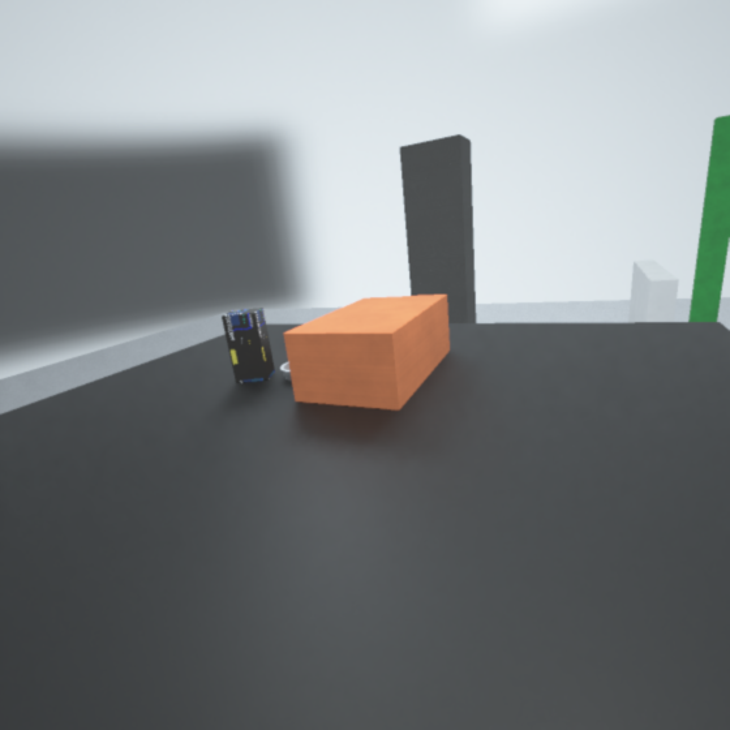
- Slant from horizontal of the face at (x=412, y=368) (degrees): 90
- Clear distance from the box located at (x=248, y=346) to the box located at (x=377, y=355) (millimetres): 83
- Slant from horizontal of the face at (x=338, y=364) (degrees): 90
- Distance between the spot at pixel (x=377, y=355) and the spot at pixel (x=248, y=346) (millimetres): 216
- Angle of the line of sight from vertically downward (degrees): 72
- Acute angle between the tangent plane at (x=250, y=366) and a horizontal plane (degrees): 90
